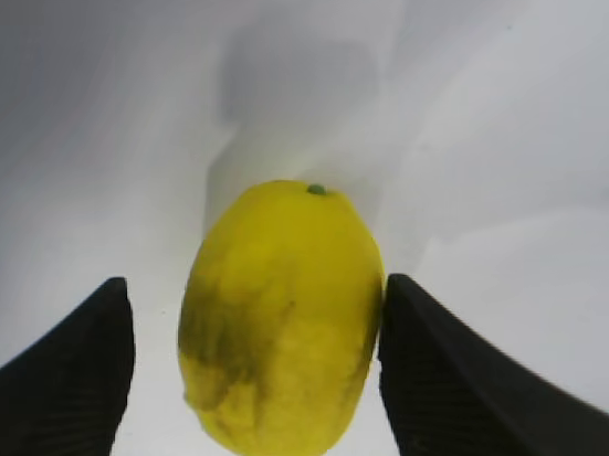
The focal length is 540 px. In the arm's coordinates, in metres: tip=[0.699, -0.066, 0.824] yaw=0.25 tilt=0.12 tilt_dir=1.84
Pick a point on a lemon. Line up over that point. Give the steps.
Lemon: pixel (279, 318)
Where the gripper would land: (253, 314)
Gap right in the image ~ 0.005 m
Gap up in the image ~ 0.008 m
Image right, in the arm's axes = (cos(yaw), sin(yaw)) = (cos(0.25), sin(0.25)) = (0.969, 0.247)
Image up, in the arm's axes = (-sin(yaw), cos(yaw)) = (-0.247, 0.969)
Move = gap right * image right + gap up * image up = 0.005 * (0.969, 0.247) + 0.008 * (-0.247, 0.969) = (0.003, 0.009) m
Target = tip + move = (0.699, -0.066) + (0.003, 0.009) = (0.702, -0.057) m
Length of the move = sqrt(0.003**2 + 0.009**2) = 0.009 m
Lined up before the move (within 0.02 m)? 0.009 < 0.02, so yes
